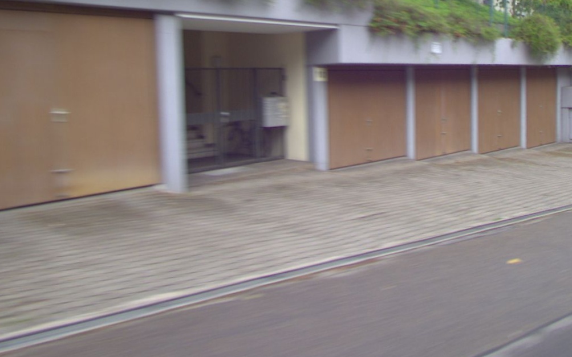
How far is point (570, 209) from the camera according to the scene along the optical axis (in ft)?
25.1

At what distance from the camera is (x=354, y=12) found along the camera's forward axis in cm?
1030

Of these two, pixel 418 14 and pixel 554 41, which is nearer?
pixel 418 14

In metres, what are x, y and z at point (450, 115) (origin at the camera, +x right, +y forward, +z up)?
(4.30, 14.34, 1.56)

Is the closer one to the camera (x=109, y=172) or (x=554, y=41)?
(x=109, y=172)

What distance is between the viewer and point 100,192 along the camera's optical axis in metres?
7.94

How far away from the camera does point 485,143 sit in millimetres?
15578

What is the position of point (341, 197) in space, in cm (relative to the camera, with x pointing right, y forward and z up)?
(82, 822, -26)

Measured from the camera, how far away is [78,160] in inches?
302

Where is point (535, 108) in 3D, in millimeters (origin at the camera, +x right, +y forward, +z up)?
(8128, 17515, 2155)

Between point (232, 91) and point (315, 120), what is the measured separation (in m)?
2.73

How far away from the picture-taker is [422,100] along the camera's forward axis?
1348 centimetres

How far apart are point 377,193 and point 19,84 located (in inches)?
196

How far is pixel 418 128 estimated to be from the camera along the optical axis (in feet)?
44.2

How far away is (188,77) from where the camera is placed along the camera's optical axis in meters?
13.2

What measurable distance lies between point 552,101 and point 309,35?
11.4 metres

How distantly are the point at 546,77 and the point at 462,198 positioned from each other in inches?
467

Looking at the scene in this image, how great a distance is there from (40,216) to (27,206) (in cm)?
58

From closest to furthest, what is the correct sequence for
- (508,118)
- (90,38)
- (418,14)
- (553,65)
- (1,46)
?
(1,46) → (90,38) → (418,14) → (508,118) → (553,65)

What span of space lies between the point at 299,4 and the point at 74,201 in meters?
4.70

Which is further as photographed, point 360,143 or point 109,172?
point 360,143

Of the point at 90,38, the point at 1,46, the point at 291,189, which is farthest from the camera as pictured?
the point at 291,189

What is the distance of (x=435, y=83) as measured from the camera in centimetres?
1370
